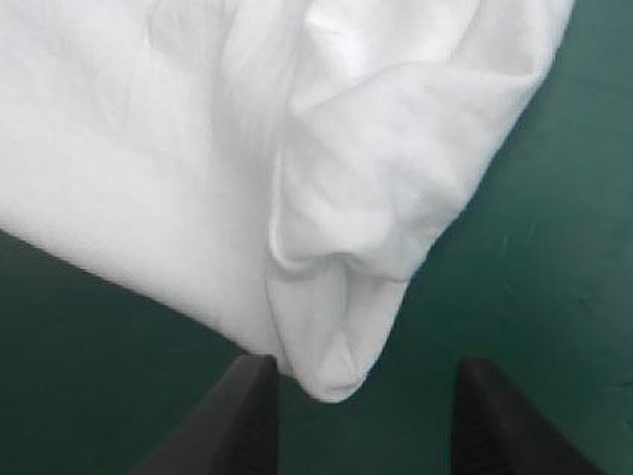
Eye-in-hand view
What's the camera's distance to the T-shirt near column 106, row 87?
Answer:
It's about 202 mm away.
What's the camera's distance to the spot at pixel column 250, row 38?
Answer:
It's about 188 mm away.
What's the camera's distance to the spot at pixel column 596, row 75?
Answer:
It's about 178 mm away.
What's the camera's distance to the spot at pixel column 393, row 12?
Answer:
It's about 167 mm away.
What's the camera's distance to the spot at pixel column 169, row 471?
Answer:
It's about 85 mm away.
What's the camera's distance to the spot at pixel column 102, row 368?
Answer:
It's about 208 mm away.
